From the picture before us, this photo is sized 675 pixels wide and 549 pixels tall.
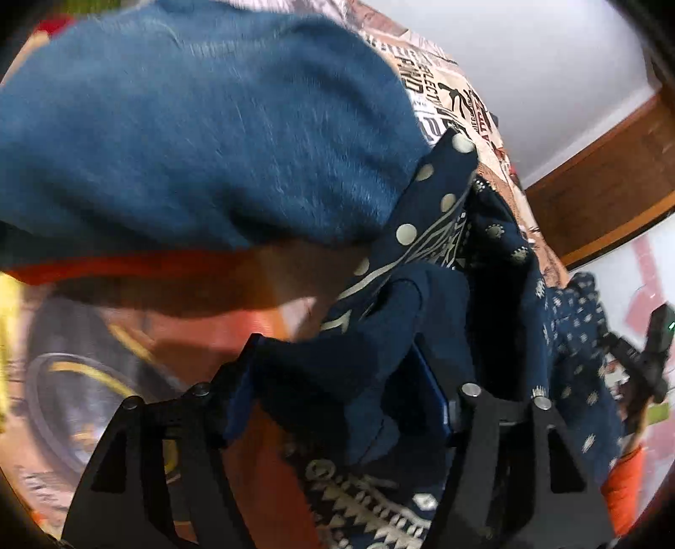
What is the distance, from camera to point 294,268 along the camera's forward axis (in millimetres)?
155

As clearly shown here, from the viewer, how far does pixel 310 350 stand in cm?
9.1

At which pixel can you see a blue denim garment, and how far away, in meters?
(189,126), 0.056 meters

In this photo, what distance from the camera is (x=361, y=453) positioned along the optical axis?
3.20 inches

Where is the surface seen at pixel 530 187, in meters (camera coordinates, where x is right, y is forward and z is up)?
(1.643, 1.671, 0.736)

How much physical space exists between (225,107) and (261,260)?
103 millimetres

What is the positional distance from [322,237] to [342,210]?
0.037 feet

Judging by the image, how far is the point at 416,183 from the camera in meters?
0.09

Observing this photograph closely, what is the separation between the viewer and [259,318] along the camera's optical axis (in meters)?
0.15

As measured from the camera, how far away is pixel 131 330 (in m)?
0.11

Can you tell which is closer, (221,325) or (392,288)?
(392,288)

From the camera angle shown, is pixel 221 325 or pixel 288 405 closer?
pixel 288 405

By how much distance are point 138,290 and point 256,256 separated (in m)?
0.08

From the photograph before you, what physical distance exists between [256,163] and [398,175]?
0.05m

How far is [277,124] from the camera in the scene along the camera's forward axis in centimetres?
7.2

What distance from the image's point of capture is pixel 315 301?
0.15m

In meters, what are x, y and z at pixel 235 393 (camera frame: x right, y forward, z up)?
(-0.033, 0.073, -0.039)

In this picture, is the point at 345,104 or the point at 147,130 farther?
the point at 345,104
